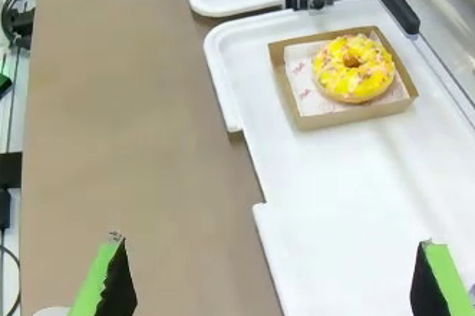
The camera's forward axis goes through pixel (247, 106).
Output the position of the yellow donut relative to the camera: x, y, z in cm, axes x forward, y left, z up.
(57.7, -11.8, 4.6)
